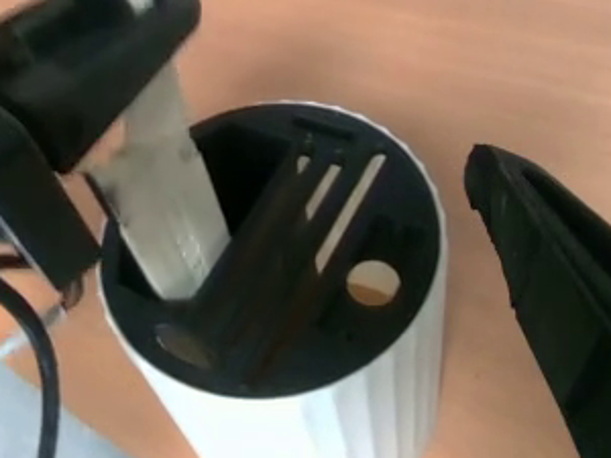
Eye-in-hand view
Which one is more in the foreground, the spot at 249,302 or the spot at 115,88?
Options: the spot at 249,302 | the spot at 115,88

the spot at 115,88

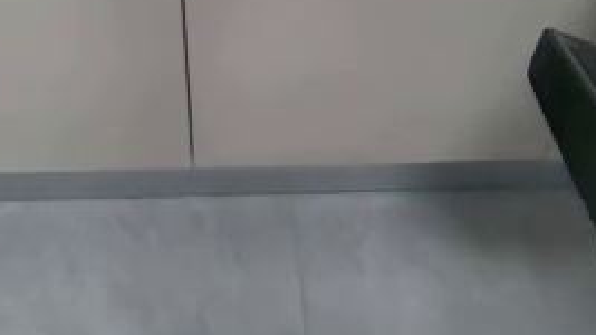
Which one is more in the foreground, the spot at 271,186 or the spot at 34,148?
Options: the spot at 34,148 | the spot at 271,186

the spot at 34,148

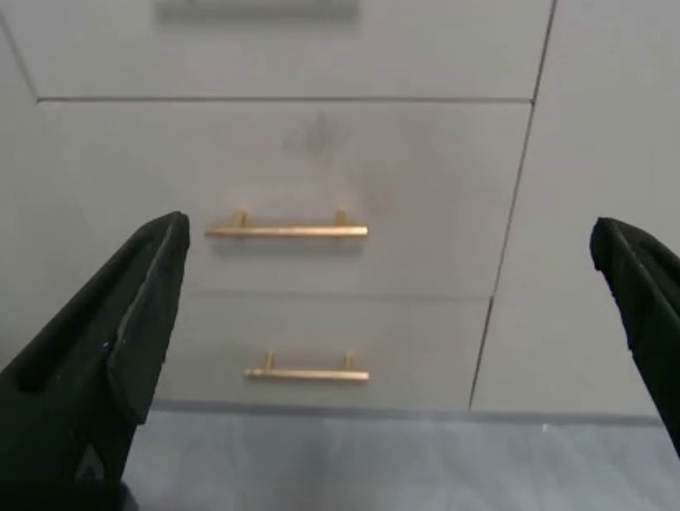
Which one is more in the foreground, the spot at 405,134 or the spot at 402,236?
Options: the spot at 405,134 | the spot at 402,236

the spot at 405,134

